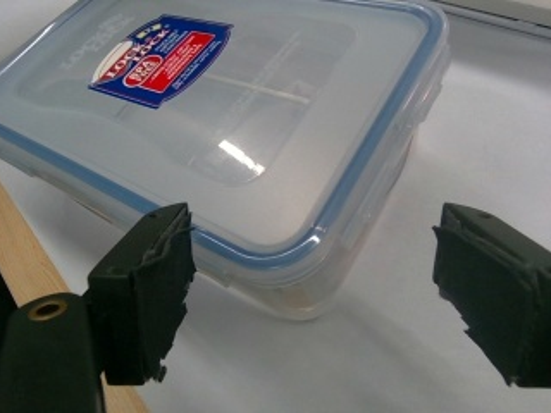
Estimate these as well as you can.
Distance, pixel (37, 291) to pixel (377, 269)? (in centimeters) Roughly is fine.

Approximately 18 cm

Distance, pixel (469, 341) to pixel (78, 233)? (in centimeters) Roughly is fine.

Approximately 20 cm

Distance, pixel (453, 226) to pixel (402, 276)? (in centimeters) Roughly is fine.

Approximately 8 cm

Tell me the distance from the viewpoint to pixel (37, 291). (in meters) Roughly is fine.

Approximately 0.20 m

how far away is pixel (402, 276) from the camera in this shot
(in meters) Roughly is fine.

Approximately 0.16 m

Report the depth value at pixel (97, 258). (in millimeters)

Approximately 200 mm

